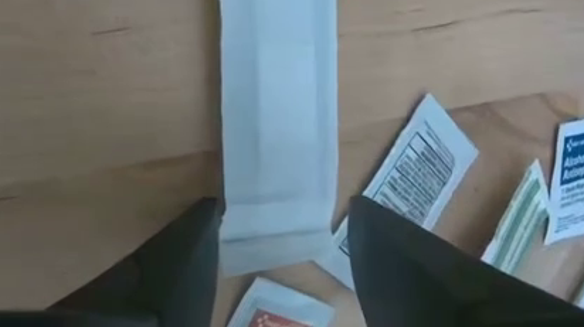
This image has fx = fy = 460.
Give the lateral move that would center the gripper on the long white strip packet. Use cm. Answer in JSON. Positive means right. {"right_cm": -0.3}
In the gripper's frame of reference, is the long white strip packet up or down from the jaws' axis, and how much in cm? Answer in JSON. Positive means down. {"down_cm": -3.3}
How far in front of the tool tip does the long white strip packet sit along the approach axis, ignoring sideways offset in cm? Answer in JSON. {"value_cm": 1.2}
